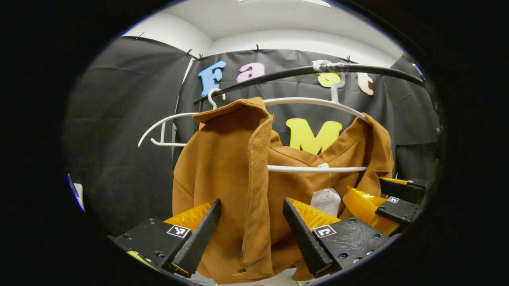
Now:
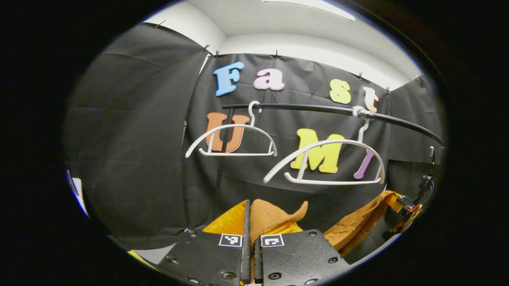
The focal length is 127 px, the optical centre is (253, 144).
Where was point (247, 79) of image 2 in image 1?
[230, 76]
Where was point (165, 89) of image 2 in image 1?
[151, 96]
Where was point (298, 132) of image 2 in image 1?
[287, 122]
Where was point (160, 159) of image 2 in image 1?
[151, 163]
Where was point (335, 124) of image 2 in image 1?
[328, 110]
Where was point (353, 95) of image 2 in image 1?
[344, 79]
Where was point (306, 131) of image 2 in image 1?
[296, 120]
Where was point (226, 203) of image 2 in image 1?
hidden
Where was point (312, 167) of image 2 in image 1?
hidden
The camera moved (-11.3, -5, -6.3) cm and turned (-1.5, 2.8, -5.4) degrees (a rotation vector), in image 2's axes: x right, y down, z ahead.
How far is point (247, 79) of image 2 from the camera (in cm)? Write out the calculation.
Same point in image 1: (230, 76)
Lens distortion: too large to triangulate
Depth by eye ≈ 88.1 cm
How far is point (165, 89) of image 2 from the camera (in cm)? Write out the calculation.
Same point in image 1: (151, 96)
Lens distortion: too large to triangulate
Depth by eye ≈ 66.7 cm
